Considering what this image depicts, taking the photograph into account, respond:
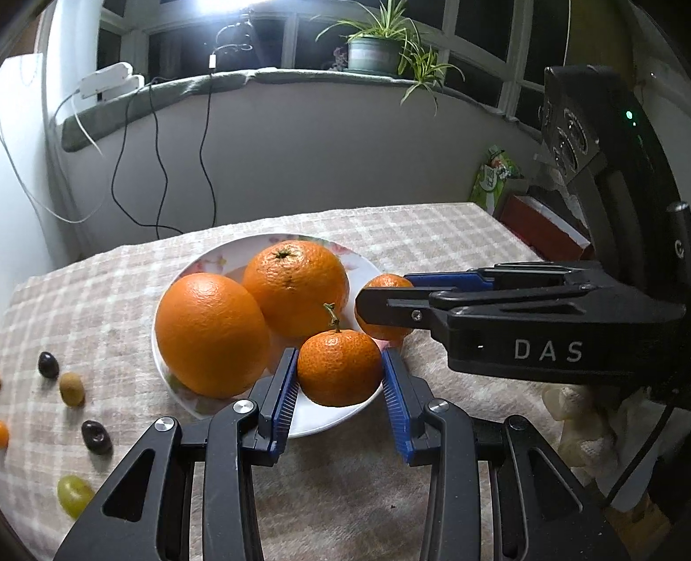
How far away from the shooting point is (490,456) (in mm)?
60

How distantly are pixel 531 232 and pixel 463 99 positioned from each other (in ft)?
1.506

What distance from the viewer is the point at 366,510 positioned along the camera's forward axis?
110 millimetres

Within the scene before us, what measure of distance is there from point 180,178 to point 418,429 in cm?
57.6

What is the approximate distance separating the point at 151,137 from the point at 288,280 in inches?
18.64

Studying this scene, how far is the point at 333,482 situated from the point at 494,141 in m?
0.981

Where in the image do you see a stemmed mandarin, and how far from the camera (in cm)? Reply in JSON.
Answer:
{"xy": [337, 371], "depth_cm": 9.7}

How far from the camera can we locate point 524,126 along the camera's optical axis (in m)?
0.720

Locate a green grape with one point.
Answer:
(73, 494)

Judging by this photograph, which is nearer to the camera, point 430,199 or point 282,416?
point 282,416

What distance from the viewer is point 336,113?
51.1 centimetres

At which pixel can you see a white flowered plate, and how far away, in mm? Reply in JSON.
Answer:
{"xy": [223, 257], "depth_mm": 218}

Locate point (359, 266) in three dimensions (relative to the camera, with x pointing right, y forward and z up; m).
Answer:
(0.011, 0.224, 0.012)

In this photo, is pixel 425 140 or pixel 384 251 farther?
pixel 425 140

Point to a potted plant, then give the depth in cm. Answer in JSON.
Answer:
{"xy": [373, 54], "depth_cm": 48.0}

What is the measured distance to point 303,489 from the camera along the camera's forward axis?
0.117 m

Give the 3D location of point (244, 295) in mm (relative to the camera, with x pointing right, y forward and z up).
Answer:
(-54, 139, -8)

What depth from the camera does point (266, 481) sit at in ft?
0.384

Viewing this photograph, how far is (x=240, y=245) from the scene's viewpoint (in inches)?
8.97

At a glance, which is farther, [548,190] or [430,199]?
[548,190]

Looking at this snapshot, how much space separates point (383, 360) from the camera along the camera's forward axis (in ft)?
0.361
